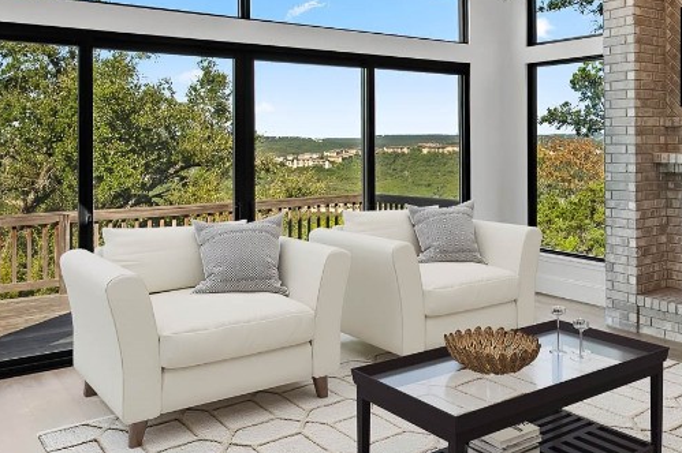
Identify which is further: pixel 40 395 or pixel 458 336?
pixel 40 395

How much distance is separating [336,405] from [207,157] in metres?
2.04

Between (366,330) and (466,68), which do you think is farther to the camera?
(466,68)

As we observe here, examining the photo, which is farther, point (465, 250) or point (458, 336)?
point (465, 250)

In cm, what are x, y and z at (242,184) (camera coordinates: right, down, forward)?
(-61, -29, 527)

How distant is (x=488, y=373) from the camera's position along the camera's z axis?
9.10 feet

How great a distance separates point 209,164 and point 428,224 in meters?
1.46

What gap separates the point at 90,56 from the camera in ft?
15.7

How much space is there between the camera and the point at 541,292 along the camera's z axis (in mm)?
6303

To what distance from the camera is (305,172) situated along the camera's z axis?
562cm

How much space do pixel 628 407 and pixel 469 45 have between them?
3.67 meters

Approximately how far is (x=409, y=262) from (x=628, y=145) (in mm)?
1797

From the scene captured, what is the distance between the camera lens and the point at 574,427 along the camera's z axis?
311cm

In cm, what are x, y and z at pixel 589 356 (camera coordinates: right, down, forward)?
(99, 52, 298)

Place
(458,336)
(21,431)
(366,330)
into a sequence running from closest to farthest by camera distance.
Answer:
(458,336)
(21,431)
(366,330)

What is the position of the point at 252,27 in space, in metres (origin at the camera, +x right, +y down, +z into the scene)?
(-0.57, -1.34, 5.24)

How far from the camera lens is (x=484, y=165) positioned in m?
6.45

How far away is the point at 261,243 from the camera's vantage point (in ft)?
13.7

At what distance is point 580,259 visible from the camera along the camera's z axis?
597cm

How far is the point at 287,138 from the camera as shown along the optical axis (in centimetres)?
550

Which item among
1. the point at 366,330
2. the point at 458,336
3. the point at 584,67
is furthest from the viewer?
the point at 584,67

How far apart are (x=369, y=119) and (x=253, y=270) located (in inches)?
85.4

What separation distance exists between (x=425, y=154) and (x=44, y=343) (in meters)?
2.94
